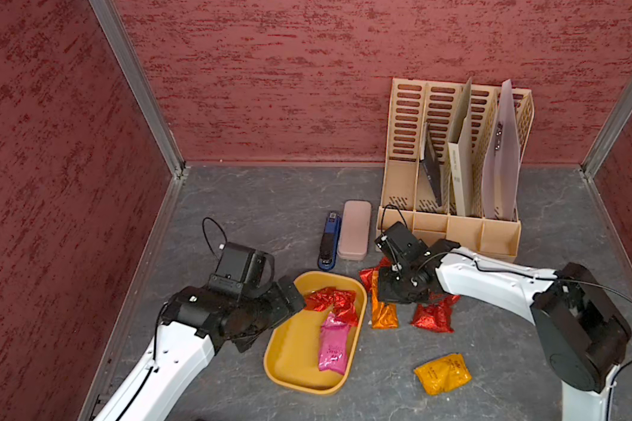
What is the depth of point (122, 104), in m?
1.005
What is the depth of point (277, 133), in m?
1.191
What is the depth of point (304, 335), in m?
0.908
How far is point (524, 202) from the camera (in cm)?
115.9
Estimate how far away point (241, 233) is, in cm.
108.4
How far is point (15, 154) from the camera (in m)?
0.695
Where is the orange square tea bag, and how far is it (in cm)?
(443, 374), 84.0 cm
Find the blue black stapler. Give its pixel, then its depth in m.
(326, 260), 1.020 m
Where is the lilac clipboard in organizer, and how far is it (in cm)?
(500, 185), 118.9 cm
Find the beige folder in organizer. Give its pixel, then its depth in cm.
(461, 171), 91.8 cm
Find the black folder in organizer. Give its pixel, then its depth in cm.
(430, 165), 104.4 cm
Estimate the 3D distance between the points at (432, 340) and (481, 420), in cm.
17.3
